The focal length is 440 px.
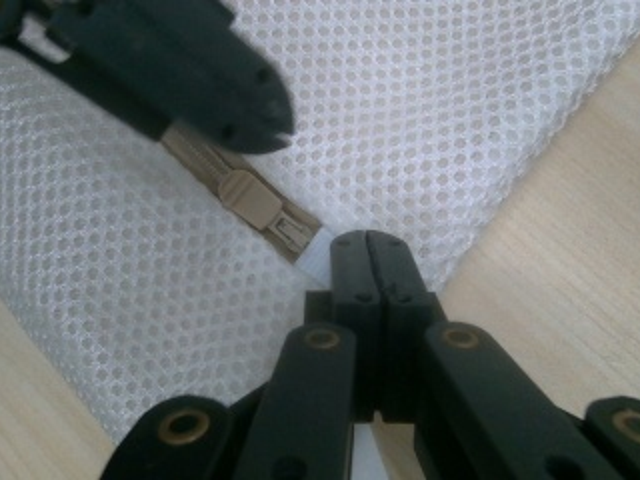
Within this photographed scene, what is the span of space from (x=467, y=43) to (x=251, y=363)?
0.098 metres

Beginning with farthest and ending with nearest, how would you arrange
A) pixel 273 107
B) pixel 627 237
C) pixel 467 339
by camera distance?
pixel 627 237
pixel 273 107
pixel 467 339

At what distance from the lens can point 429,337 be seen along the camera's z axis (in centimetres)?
6.3

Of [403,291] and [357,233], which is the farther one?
[357,233]

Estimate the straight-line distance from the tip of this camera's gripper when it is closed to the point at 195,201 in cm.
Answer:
4.6

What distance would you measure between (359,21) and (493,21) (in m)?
0.035

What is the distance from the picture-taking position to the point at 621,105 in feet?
0.360

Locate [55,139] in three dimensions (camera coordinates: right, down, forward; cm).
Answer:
(-7.3, -2.8, 11.9)

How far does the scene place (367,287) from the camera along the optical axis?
7.2 cm

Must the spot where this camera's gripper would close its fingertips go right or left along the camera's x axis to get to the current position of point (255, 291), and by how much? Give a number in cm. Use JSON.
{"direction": "left", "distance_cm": 2.7}

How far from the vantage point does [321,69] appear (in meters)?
0.117

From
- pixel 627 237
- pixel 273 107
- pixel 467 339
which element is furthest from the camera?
pixel 627 237

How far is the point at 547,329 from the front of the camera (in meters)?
0.106

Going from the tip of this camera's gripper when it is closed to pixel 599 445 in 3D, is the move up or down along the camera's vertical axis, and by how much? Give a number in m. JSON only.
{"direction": "down", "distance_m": 0.018}

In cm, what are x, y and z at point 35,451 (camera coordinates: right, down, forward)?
(-7.7, 5.7, 11.7)

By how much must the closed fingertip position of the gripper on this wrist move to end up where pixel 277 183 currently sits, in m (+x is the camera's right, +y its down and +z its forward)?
(-0.021, -0.021, 0.000)

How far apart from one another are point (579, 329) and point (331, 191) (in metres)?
0.070

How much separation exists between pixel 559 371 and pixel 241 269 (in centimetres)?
8.3

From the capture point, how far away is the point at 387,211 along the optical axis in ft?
0.321

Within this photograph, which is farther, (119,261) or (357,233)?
(119,261)

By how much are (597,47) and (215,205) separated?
105mm

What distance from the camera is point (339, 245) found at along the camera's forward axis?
0.087m

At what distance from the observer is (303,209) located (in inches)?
4.37

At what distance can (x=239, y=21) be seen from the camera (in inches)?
4.76

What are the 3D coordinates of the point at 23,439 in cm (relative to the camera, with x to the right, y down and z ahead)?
(-8.1, 5.4, 11.8)

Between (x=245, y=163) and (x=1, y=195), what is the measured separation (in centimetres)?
6.9

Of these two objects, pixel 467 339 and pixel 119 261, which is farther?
pixel 119 261
